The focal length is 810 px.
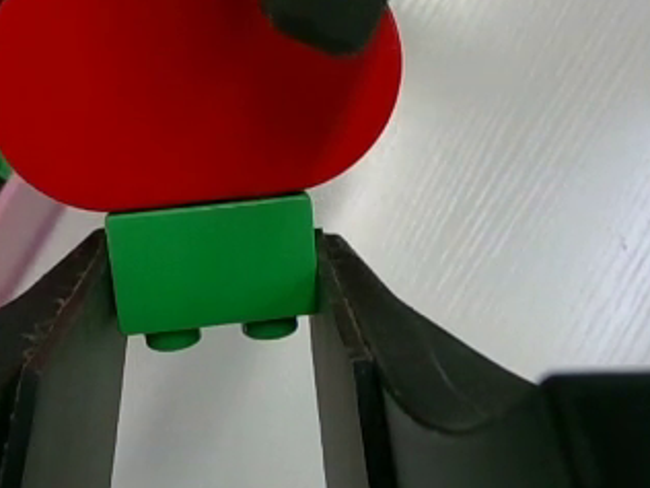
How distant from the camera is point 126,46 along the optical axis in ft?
0.363

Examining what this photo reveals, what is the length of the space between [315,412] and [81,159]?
254 millimetres

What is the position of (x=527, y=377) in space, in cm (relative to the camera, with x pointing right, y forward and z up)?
(8.6, 36.1, -5.6)

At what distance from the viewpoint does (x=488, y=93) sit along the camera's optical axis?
1.200ft

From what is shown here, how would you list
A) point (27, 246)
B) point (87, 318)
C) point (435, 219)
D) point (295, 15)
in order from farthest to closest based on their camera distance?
point (435, 219)
point (27, 246)
point (87, 318)
point (295, 15)

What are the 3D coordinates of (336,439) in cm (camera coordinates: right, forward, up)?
(0.1, 10.8, -2.5)

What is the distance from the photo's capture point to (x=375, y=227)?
1.179 feet

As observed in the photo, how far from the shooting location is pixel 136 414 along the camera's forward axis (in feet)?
1.144

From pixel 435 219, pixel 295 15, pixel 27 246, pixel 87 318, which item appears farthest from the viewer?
pixel 435 219

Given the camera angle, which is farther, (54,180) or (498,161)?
(498,161)

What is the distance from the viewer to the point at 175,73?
113 mm

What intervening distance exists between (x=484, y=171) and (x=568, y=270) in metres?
0.056

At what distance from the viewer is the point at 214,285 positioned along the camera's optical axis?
0.129m

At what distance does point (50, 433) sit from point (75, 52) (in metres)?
0.052

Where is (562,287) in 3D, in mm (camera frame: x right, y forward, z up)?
(102, 364, -18)

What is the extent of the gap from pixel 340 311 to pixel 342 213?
0.830ft

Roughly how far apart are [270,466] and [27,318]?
0.265 m

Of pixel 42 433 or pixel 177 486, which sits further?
pixel 177 486

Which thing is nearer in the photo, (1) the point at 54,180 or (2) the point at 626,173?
(1) the point at 54,180

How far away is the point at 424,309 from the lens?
35.9 cm

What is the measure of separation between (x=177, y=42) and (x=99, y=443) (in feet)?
0.194

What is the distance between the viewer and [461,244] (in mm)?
362

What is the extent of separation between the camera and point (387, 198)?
0.360 meters
